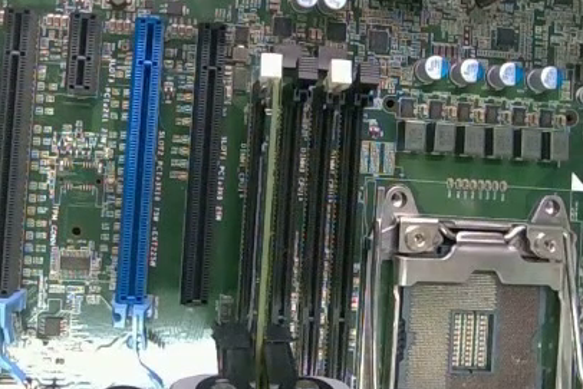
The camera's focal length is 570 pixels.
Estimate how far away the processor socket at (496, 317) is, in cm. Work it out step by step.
Actual span ≈ 7.6 cm
Endpoints: (364, 309), (579, 323)
Span in the image = √((579 - 364)² + (323 - 309)²) = 215 px
Distance from the camera = focal length · actual span / span in the image = 570 · 7.6 / 215 = 20.1 cm
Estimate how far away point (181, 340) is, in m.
0.186
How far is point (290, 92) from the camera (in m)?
0.188
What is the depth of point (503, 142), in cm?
19.4
